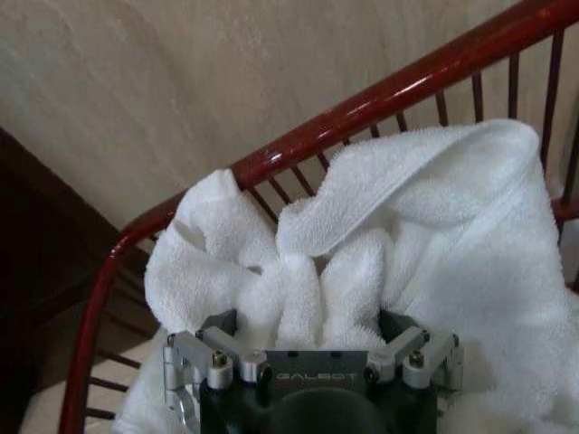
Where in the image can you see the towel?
(416, 225)

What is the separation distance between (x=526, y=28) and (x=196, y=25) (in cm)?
21.0

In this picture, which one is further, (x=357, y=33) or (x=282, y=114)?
(x=282, y=114)

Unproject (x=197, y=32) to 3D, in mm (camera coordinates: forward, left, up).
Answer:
(226, 74, 112)

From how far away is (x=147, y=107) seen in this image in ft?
0.85

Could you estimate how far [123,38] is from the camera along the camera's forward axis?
22.3 cm

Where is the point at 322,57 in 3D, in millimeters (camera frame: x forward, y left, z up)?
(247, -25, 105)

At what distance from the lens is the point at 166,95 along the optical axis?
0.834ft

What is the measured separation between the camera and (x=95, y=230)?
0.32 m

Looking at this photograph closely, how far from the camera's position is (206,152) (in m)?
0.29

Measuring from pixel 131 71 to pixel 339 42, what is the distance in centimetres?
17.2

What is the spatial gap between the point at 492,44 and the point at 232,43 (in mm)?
177

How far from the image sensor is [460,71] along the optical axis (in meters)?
0.16

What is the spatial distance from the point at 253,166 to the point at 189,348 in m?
0.10

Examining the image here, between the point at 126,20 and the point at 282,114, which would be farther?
the point at 282,114

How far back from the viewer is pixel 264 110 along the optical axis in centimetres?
27.2

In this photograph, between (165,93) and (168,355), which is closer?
(168,355)

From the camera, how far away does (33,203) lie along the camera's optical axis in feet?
0.97
